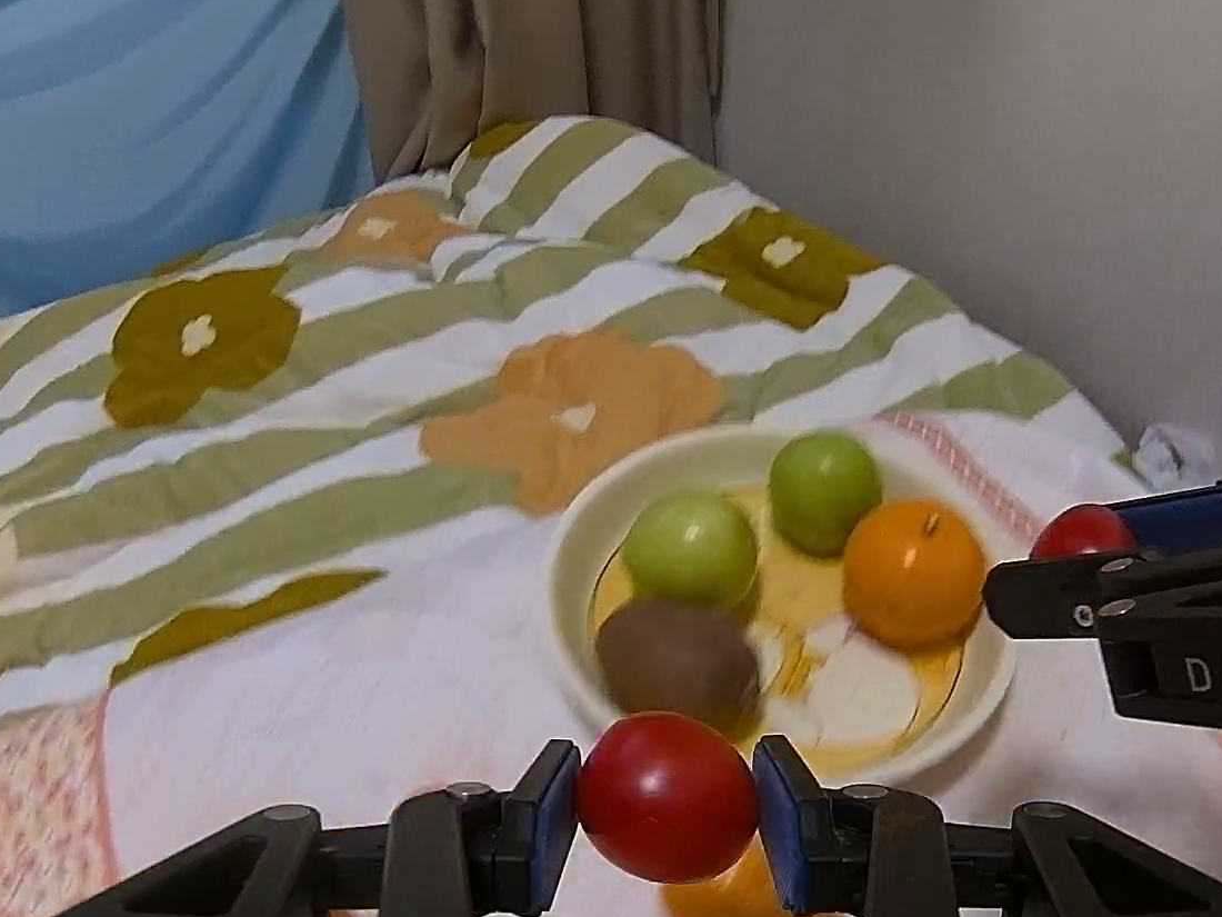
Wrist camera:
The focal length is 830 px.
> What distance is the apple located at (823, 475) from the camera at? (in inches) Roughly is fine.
14 inches
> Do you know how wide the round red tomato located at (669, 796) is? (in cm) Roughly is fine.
3 centimeters
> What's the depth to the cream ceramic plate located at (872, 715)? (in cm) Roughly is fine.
32 centimeters
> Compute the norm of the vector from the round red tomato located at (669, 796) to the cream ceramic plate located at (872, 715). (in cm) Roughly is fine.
20 centimeters
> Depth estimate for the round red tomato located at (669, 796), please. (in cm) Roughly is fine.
13 centimeters
